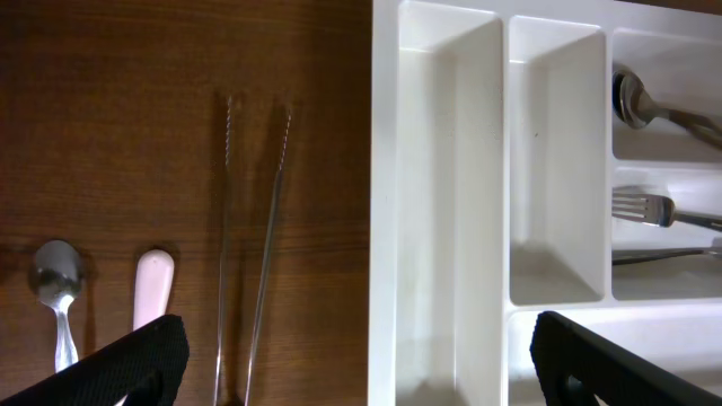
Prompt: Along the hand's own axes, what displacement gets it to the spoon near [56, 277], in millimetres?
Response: 192 millimetres left, then 70 millimetres down, then 114 millimetres forward

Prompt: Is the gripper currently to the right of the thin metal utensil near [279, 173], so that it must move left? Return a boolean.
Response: True

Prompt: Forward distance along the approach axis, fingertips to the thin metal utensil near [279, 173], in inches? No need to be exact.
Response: 7 inches

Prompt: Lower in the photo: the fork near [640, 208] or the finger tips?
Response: The finger tips

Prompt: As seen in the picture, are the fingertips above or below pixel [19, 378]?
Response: Above

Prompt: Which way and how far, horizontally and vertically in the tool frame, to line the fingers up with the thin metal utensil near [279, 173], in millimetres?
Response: 58 millimetres left, then 23 millimetres down

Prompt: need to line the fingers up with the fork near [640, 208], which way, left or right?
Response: Right

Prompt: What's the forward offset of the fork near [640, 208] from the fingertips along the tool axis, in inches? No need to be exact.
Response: 8 inches

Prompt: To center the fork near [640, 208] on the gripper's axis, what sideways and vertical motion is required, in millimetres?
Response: 234 millimetres right, then 64 millimetres down

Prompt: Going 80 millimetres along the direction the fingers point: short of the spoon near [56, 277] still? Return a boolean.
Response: True

